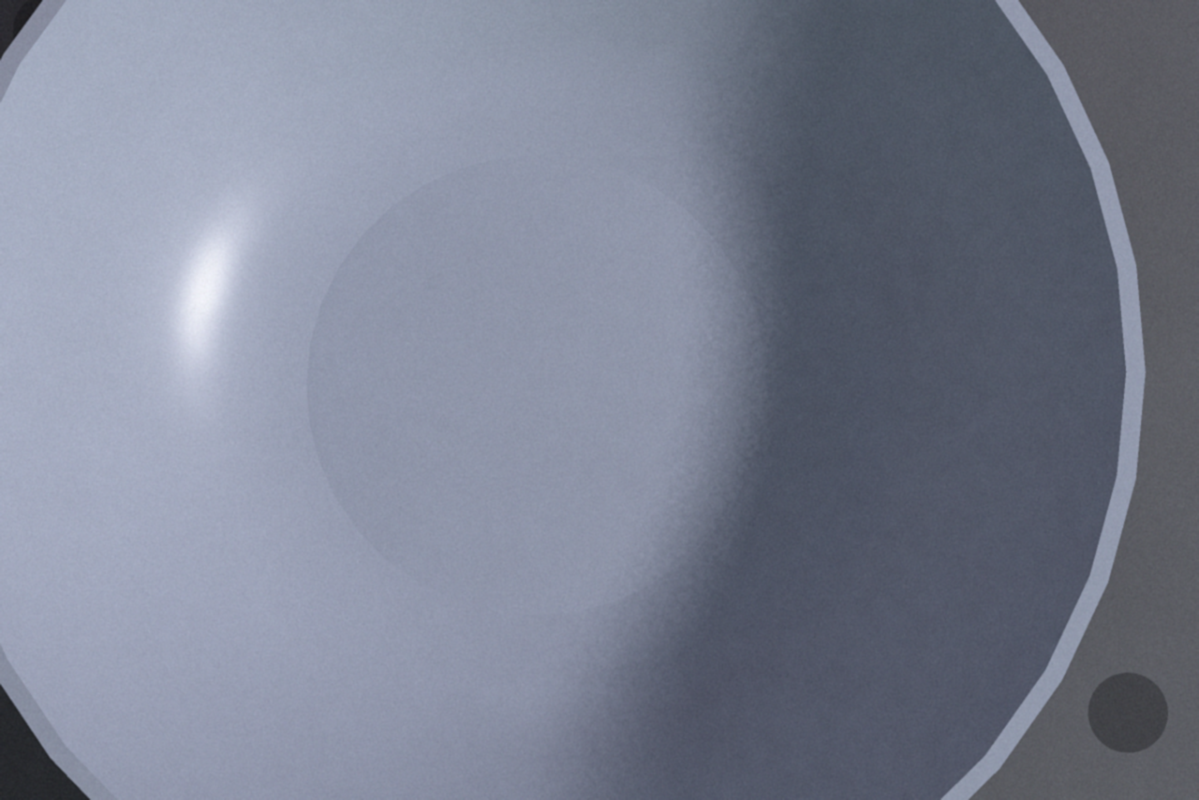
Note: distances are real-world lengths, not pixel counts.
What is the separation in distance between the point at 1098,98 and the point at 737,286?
0.072 m

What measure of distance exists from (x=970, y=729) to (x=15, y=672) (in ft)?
0.492

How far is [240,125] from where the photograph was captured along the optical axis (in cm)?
51.4

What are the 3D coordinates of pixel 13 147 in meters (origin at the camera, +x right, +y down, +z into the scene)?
(-0.094, -0.040, 0.482)

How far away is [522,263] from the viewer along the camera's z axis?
0.524 m

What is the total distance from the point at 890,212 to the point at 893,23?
0.111ft

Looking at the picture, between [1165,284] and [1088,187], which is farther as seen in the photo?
[1165,284]

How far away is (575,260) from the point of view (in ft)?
1.718

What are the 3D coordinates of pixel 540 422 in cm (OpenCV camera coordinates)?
(-1.0, 0.4, 52.2)

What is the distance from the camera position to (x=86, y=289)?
0.503 m

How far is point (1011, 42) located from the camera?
478 mm

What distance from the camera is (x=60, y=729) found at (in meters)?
0.471

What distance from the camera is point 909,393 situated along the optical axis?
51.3cm

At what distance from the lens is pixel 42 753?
523 mm

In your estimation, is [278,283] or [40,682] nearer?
[40,682]

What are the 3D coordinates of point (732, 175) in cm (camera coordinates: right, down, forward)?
(2.3, -3.9, 52.3)

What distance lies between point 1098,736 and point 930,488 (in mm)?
56

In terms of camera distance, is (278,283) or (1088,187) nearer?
(1088,187)

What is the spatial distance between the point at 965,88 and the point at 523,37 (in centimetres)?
7.8

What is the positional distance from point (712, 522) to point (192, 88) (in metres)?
0.115

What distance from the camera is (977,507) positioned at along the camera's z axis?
500 millimetres
